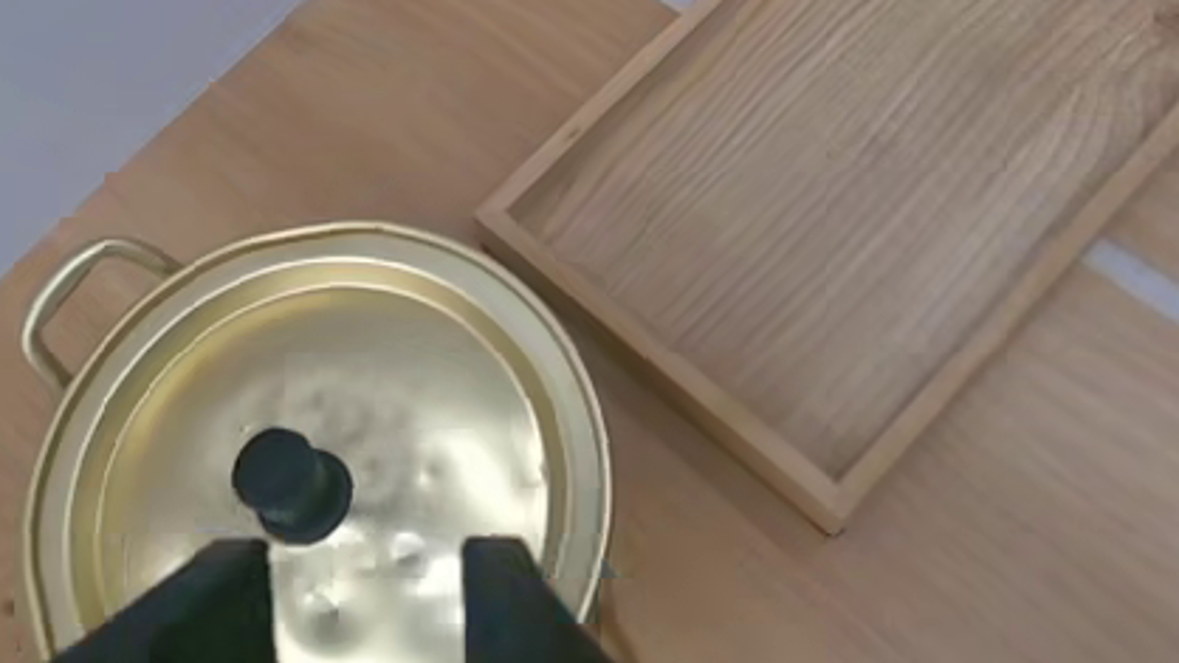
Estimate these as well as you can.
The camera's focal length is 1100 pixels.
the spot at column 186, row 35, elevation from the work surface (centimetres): 2.9
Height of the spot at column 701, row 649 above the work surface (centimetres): 0.0
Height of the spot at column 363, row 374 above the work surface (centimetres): 7.1
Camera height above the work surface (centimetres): 35.6
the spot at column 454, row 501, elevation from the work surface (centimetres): 7.2
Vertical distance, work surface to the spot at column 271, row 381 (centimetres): 7.1
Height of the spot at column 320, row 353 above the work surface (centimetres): 7.1
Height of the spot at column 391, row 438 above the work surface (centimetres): 7.3
